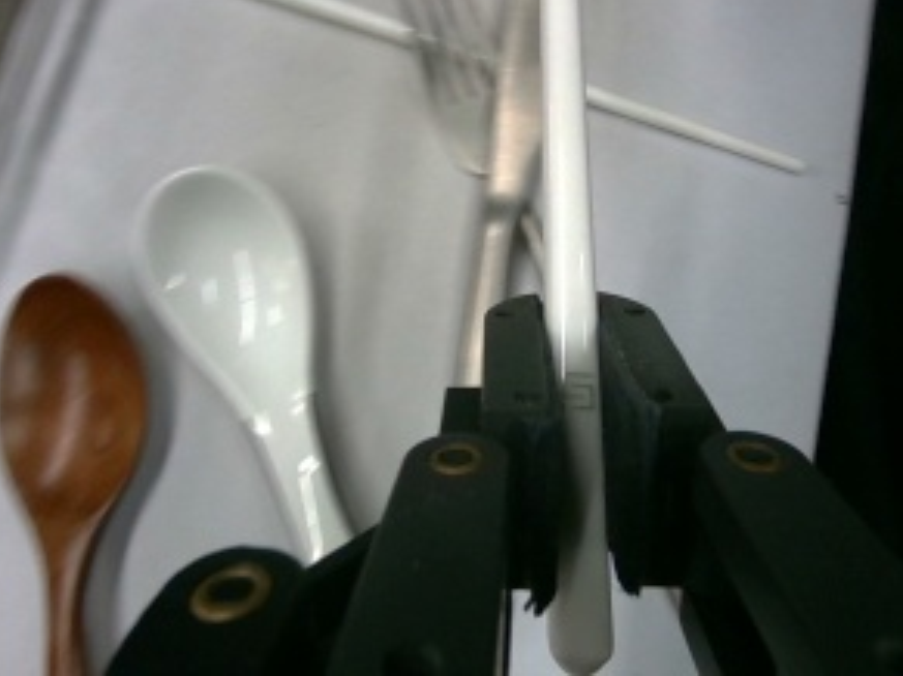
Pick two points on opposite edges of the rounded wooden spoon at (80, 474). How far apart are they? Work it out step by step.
True size ~ 3.2 cm
Edges: (7, 474), (134, 474)
Size in pixels = 134 - 7 = 127 px
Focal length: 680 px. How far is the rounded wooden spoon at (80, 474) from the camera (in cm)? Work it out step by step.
Depth = focal length * true size / size in pixels = 680 * 3.2 / 127 = 17.1 cm
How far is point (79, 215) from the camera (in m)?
0.200
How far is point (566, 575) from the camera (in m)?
0.086
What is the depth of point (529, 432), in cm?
7.7
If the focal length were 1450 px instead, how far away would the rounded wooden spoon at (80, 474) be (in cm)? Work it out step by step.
Depth = focal length * true size / size in pixels = 1450 * 3.2 / 127 = 36.5 cm
